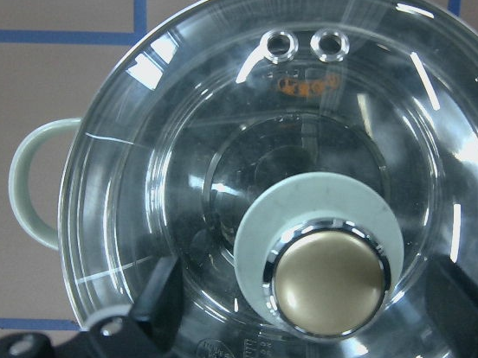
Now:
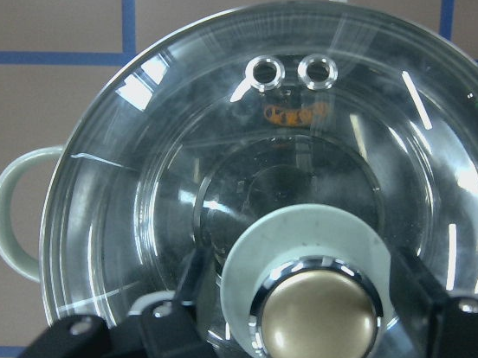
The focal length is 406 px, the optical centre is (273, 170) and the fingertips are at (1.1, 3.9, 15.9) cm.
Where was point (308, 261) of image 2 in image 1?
[320, 223]
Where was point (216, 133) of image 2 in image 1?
[226, 112]
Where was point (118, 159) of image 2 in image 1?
[130, 137]
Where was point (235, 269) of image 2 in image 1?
[248, 234]
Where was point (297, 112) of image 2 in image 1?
[309, 84]
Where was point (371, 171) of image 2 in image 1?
[377, 150]
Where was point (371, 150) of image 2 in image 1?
[378, 129]
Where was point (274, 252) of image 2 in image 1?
[286, 217]
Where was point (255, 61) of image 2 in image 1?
[269, 34]
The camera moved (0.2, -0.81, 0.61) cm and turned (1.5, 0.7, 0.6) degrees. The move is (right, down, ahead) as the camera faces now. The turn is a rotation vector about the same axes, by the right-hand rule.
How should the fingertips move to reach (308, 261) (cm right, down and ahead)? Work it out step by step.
Match in image 1: (320, 223)
Lens distortion: small
With the camera's turn undone = (320, 223) rotated by (-1.5, -0.7, -0.6) degrees = (316, 233)
Disparity in y = 233 - 261 = -28 px
Pixels from centre = 233 - 170 = 63 px
Depth = (focal length * move down - pixels from centre * move ahead) / disparity = (406 * (-0.81) - 63 * 0.61) / (-28) = (-328.86 - 38.43) / (-28) = -367.29 / (-28) = 13.1 cm
Right of the camera = (x - centre x) * depth / focal length = (308 - 273) * 13.1 / 406 = 1.1 cm
Down from the camera = (y - centre y) * depth / focal length = (261 - 170) * 13.1 / 406 = 2.9 cm
From the fingertips = (right, down, depth) - fingertips = (1.1, 2.9, 13.1) - (1.1, 3.9, 15.9) = (0.0, -1.0, -2.8) cm
Between the fingers? maybe
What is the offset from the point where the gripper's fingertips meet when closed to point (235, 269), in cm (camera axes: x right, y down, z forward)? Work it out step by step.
Match in image 1: (248, 234)
Lens distortion: small
With the camera's turn undone = (248, 234) rotated by (-1.5, -0.7, -0.6) degrees = (244, 245)
Disparity in y = 245 - 269 = -24 px
Pixels from centre = 245 - 170 = 75 px
Depth = (focal length * move down - pixels from centre * move ahead) / disparity = (406 * (-0.81) - 75 * 0.61) / (-24) = (-328.86 - 45.75) / (-24) = -374.61 / (-24) = 15.6 cm
Right of the camera = (x - centre x) * depth / focal length = (235 - 273) * 15.6 / 406 = -1.5 cm
Down from the camera = (y - centre y) * depth / focal length = (269 - 170) * 15.6 / 406 = 3.8 cm
From the fingertips = (right, down, depth) - fingertips = (-1.5, 3.8, 15.6) - (1.1, 3.9, 15.9) = (-2.6, -0.1, -0.3) cm
Between the fingers? maybe
